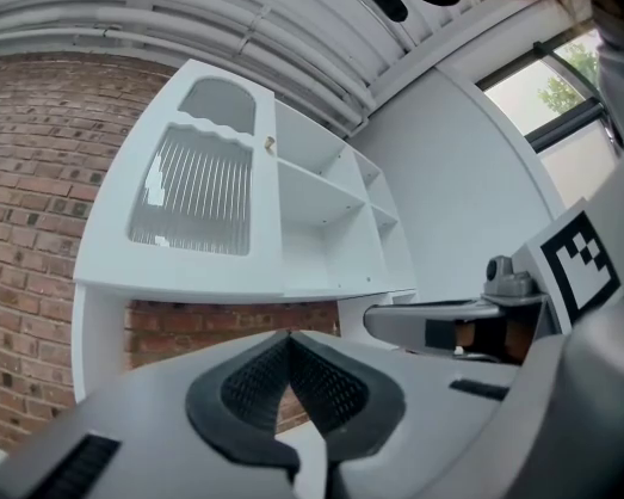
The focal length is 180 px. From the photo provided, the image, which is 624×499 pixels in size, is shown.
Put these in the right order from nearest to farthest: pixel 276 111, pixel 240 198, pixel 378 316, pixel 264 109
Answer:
pixel 378 316, pixel 240 198, pixel 264 109, pixel 276 111

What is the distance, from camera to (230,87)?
39.0cm

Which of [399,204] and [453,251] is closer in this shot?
[453,251]

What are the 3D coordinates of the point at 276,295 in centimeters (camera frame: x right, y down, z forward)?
(-6.1, 8.0, 30.3)

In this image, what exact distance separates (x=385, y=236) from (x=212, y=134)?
84.9cm

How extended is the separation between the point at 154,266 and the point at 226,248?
110 millimetres

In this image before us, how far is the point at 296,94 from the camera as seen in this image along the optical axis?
1.042 m

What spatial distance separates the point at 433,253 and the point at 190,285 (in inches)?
48.28

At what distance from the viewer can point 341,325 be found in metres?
0.712

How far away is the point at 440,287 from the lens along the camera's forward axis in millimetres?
961

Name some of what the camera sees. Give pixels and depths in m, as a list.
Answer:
- door (208, 188): 0.274 m

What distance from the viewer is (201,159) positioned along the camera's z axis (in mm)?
275

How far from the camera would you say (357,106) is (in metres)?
1.260

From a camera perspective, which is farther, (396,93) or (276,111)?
(396,93)

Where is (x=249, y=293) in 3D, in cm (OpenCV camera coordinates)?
(-9.7, 7.0, 26.9)

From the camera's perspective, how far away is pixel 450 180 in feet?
3.190

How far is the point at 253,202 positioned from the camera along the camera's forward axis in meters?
0.315

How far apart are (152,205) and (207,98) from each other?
336 millimetres
